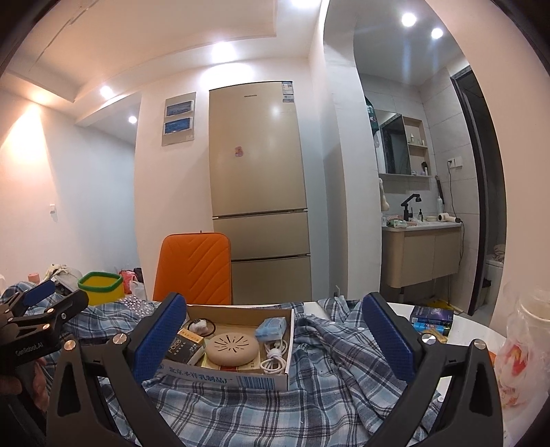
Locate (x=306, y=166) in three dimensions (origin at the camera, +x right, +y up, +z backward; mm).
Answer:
(252, 520, -1605)

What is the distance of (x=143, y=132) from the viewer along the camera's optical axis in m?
1.546

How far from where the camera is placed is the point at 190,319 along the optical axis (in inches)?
16.30

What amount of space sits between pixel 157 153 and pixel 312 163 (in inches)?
52.91

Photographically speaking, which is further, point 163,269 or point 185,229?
point 185,229

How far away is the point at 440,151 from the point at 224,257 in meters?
2.108

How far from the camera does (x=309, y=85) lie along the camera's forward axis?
5.037ft

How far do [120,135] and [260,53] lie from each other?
2.505 metres

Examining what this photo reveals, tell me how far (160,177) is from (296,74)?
1520mm

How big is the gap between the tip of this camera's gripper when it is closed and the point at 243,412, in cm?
18.4

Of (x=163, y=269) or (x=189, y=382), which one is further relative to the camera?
(x=163, y=269)

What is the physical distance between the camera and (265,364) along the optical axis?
261mm

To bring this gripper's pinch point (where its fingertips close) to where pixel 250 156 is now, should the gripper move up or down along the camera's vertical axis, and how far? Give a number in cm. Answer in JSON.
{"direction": "up", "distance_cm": 44.5}

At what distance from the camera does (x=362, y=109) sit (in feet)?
3.720

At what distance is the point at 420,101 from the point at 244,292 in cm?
247.1

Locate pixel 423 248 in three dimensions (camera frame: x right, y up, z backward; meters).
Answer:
(1.026, -0.116, -1.197)

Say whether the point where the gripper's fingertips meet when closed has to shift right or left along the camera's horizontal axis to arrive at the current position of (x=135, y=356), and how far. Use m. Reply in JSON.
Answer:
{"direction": "left", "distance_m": 0.054}

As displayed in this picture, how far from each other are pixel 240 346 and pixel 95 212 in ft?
10.407

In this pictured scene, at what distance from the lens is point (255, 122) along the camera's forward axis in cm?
107.4

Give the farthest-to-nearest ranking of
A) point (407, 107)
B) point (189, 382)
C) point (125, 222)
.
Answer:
point (125, 222) → point (407, 107) → point (189, 382)

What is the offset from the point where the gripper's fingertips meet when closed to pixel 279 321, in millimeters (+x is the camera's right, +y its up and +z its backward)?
(7, -122, -221)

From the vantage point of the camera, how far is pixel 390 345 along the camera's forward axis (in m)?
0.073

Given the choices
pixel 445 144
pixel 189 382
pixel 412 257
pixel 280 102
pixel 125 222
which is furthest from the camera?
pixel 125 222

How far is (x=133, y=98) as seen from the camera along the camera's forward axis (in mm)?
1614

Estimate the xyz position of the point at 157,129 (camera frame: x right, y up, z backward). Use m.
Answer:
(-1.065, 0.931, -1.547)

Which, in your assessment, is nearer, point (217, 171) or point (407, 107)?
point (217, 171)

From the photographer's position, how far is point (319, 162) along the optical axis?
1.607 meters
